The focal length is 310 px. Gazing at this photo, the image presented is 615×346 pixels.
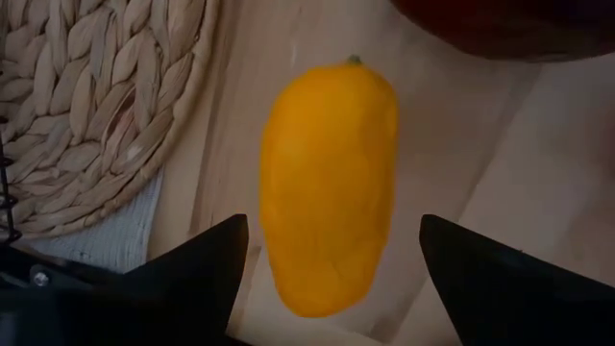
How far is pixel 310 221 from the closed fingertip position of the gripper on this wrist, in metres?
0.011

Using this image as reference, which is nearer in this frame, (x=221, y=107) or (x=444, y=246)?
(x=444, y=246)

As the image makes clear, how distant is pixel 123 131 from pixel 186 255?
12.1 centimetres

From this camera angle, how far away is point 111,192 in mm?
177

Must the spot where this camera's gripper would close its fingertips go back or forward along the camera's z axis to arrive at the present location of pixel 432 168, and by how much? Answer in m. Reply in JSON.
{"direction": "forward", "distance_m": 0.043}

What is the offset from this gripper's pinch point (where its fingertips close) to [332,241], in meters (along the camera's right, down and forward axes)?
(-0.001, 0.006, 0.008)

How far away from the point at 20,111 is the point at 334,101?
0.593ft

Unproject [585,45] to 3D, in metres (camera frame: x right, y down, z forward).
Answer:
(0.071, -0.033, 0.079)

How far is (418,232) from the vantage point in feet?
0.536

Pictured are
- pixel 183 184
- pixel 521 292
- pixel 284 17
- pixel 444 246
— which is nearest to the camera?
pixel 521 292

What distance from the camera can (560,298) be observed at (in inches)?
2.18

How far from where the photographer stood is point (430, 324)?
180 mm

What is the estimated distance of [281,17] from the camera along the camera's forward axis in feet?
0.468

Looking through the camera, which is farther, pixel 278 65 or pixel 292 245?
pixel 278 65

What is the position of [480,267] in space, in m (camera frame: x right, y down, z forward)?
(0.042, 0.022, 0.075)

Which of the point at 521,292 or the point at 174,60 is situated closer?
the point at 521,292

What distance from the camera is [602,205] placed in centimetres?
14.3

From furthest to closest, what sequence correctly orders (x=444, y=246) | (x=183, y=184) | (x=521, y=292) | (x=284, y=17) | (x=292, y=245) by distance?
1. (x=183, y=184)
2. (x=284, y=17)
3. (x=292, y=245)
4. (x=444, y=246)
5. (x=521, y=292)

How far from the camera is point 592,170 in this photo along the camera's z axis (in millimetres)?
140

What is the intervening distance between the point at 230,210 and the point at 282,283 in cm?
6.5

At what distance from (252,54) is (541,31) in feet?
0.377

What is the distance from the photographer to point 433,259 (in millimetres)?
96

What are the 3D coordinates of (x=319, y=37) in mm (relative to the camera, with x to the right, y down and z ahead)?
(5, -63, 143)

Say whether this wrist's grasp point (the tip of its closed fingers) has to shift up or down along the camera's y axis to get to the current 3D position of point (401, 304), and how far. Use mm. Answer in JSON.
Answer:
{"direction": "down", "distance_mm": 55}

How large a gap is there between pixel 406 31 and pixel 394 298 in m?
0.141

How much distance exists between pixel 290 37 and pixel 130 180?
0.118m

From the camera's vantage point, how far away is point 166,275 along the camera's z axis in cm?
6.3
